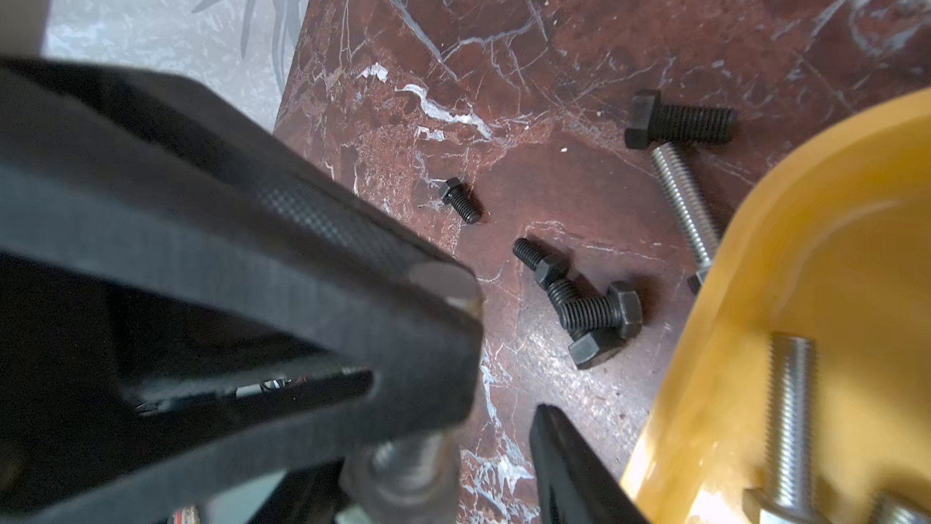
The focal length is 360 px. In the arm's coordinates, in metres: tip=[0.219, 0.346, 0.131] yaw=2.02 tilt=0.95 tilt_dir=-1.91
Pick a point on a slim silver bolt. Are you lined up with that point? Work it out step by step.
Slim silver bolt: pixel (681, 191)
Spot straight below the gripper: (445, 419)
Gap right in the picture ≈ 0.037 m
Gap up in the picture ≈ 0.070 m
Picture right, in the arm's axes = (cos(yaw), sin(yaw)) = (cos(2.02), sin(2.02)) = (-0.434, 0.901)
Picture up, in the arm's axes = (-sin(yaw), cos(yaw)) = (-0.901, -0.434)
Move = gap right × picture right + gap up × picture up = 0.037 × (-0.434, 0.901) + 0.070 × (-0.901, -0.434) = (-0.079, 0.003) m
Target = tip + move = (0.219, 0.346) + (-0.079, 0.003) = (0.140, 0.349) m
Distance to move = √((-0.079)² + 0.003²) = 0.079 m
Lined up (within 0.02 m)? 0.079 ≥ 0.02, so no
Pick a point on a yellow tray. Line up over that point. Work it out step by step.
Yellow tray: pixel (841, 259)
Spot straight below the gripper: (445, 419)
Gap right in the picture ≈ 0.082 m
Gap up in the picture ≈ 0.041 m
Picture right, in the arm's axes = (cos(yaw), sin(yaw)) = (cos(2.02), sin(2.02)) = (-0.434, 0.901)
Picture up, in the arm's axes = (-sin(yaw), cos(yaw)) = (-0.901, -0.434)
Move = gap right × picture right + gap up × picture up = 0.082 × (-0.434, 0.901) + 0.041 × (-0.901, -0.434) = (-0.073, 0.056) m
Target = tip + move = (0.219, 0.346) + (-0.073, 0.056) = (0.146, 0.402) m
Distance to move = √((-0.073)² + 0.056²) = 0.092 m
Lined up to begin with (within 0.02 m)? 0.092 ≥ 0.02, so no
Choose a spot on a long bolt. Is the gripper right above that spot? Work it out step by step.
Long bolt: pixel (791, 393)
Spot straight below the gripper: (445, 419)
Gap right in the picture ≈ 0.065 m
Gap up in the picture ≈ -0.003 m
Picture right, in the arm's axes = (cos(yaw), sin(yaw)) = (cos(2.02), sin(2.02)) = (-0.434, 0.901)
Picture up, in the arm's axes = (-sin(yaw), cos(yaw)) = (-0.901, -0.434)
Move = gap right × picture right + gap up × picture up = 0.065 × (-0.434, 0.901) + (-0.003) × (-0.901, -0.434) = (-0.026, 0.060) m
Target = tip + move = (0.219, 0.346) + (-0.026, 0.060) = (0.193, 0.406) m
Distance to move = √((-0.026)² + 0.060²) = 0.065 m
Lined up (within 0.02 m)? 0.065 ≥ 0.02, so no
